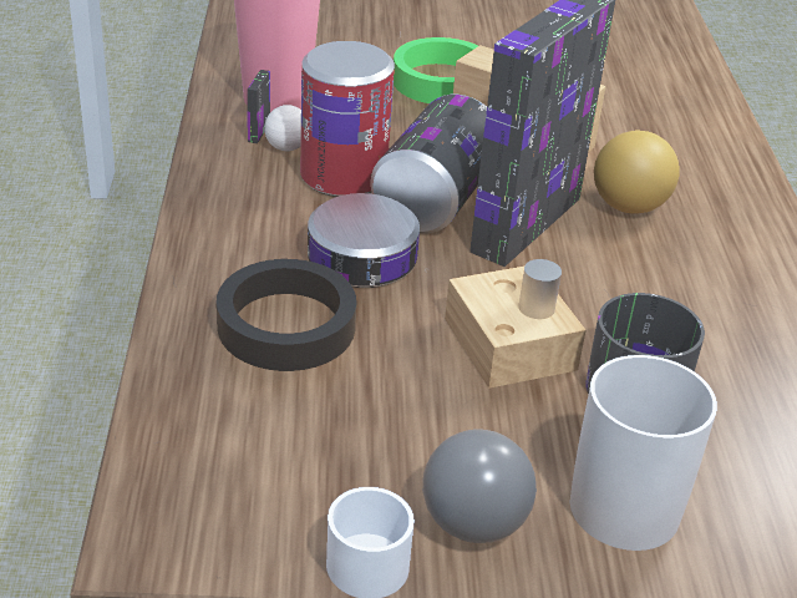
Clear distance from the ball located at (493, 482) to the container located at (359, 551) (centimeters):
1.6
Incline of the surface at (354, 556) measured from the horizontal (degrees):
90
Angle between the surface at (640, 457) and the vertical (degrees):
0
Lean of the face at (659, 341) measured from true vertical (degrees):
1
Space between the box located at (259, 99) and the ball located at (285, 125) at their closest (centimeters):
0.7
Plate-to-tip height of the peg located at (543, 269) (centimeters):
3.2
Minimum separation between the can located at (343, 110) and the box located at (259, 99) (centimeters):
5.5
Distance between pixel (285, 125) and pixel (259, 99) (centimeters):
3.8
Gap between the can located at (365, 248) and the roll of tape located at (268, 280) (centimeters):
1.0
